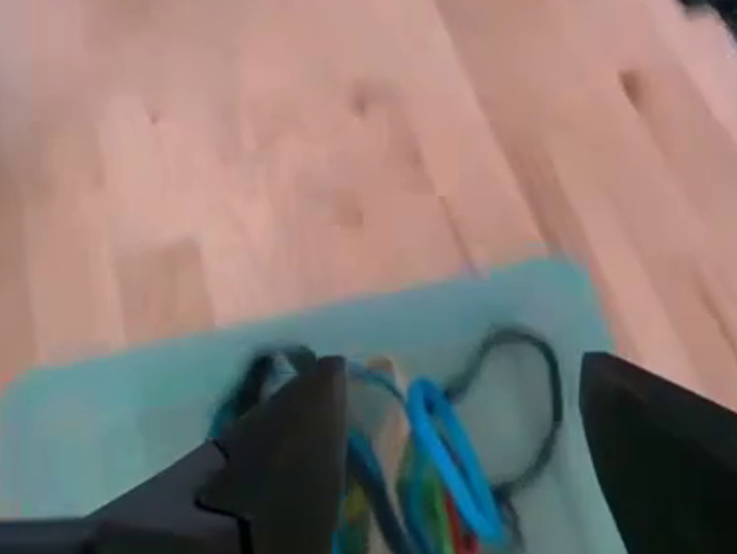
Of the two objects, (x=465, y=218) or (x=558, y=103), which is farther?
(x=558, y=103)

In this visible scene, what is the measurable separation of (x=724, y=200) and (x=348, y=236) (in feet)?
0.729

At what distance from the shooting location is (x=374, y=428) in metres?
0.318

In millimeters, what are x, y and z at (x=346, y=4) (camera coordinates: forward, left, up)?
(440, 15, 188)

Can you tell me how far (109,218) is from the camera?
0.375 m

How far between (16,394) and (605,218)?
0.313 meters

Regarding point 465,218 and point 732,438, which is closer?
point 732,438

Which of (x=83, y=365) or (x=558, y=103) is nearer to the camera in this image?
(x=83, y=365)

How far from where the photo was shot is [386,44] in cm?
42.3

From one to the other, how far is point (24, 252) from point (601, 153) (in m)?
0.341

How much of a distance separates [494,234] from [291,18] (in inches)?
8.27

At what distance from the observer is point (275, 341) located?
1.116ft

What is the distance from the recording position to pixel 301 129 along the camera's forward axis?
1.300ft

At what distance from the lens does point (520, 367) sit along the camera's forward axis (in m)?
0.327

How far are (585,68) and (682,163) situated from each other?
0.089 meters

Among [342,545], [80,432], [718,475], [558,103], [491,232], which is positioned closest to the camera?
[718,475]

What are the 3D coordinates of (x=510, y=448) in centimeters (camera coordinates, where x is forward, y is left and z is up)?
(31.2, -7.0, -8.4)

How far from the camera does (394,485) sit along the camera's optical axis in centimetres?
29.9

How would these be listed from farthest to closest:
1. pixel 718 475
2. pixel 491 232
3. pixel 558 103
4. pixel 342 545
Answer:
pixel 558 103 → pixel 491 232 → pixel 342 545 → pixel 718 475

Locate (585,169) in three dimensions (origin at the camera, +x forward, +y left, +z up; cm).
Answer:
(37.7, -13.1, 6.5)

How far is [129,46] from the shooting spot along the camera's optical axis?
430mm

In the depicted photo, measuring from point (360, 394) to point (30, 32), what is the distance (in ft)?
1.104

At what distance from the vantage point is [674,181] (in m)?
0.372
